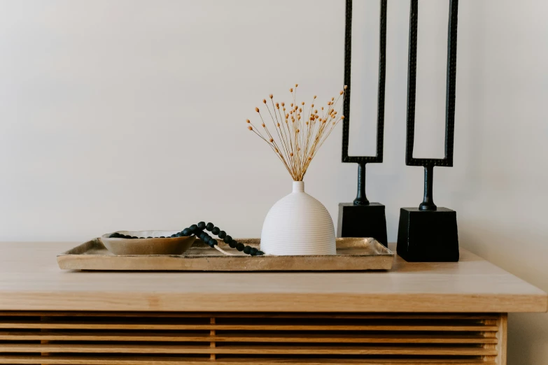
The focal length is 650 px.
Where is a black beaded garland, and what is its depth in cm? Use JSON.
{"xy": [202, 237], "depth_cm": 116.8}
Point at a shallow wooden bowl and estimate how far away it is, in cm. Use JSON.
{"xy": [148, 243], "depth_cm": 110.5}
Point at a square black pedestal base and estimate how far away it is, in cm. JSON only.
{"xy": [427, 235], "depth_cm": 114.2}
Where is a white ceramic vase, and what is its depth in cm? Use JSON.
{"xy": [298, 226], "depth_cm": 109.5}
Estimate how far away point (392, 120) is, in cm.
137.3
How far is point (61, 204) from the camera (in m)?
1.39
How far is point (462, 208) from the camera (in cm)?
138.1
